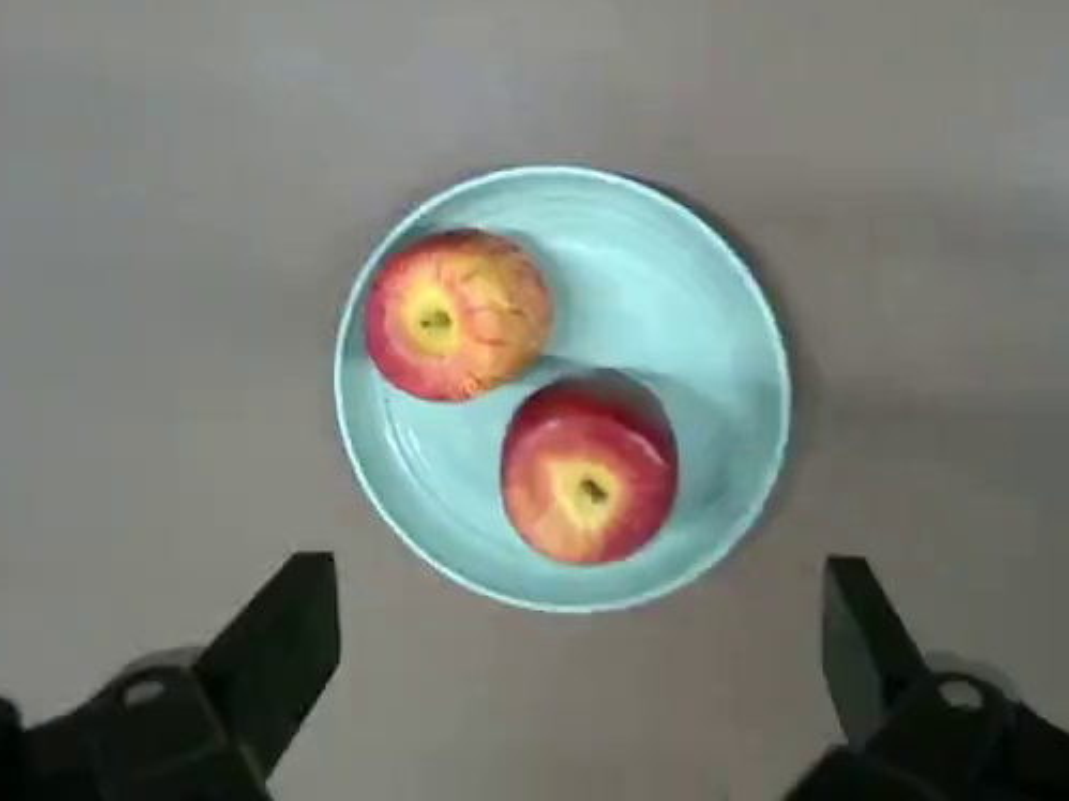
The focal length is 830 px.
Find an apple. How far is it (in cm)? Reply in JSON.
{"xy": [461, 309], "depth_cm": 32.4}
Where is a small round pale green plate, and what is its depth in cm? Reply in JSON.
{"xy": [656, 298], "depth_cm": 36.5}
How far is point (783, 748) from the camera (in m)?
0.400
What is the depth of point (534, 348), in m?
0.343
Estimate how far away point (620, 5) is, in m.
0.354
